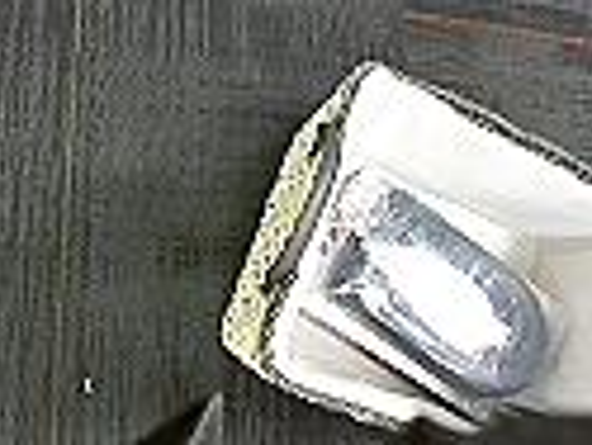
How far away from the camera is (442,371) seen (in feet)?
1.496

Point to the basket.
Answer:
(291, 224)

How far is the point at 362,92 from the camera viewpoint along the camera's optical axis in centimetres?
38.3

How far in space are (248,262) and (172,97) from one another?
215 mm

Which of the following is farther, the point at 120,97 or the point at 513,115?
the point at 513,115

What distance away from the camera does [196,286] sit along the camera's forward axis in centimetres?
46.7

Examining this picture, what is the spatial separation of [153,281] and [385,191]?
26.9 centimetres

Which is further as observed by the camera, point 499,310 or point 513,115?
point 513,115

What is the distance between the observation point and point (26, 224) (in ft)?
1.394

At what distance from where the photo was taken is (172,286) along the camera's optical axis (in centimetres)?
45.9

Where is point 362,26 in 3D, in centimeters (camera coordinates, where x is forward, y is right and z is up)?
(59.3, 9.0, 26.9)

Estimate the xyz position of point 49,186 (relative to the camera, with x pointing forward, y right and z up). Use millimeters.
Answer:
(438, -262, 38)

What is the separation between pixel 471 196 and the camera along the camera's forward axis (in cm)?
51.9

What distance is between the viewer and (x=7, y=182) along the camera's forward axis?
0.426m

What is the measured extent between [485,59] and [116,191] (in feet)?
1.822

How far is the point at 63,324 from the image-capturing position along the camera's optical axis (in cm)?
42.0

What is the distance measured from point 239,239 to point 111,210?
144 mm
